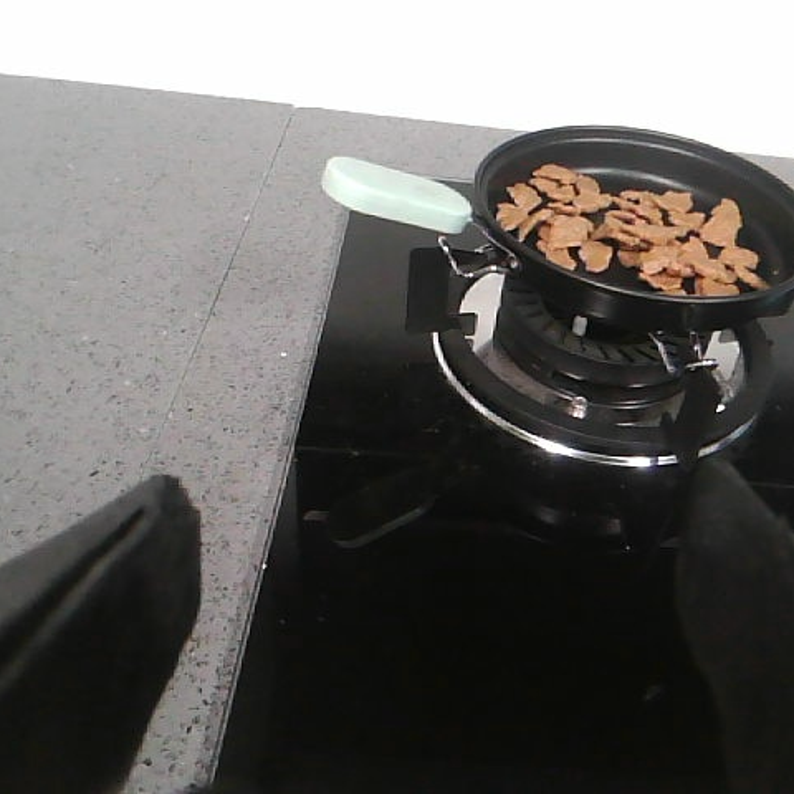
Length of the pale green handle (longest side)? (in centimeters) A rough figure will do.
6
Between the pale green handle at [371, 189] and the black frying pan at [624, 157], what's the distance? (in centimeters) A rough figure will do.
19
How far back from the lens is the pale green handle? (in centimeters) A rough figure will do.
31
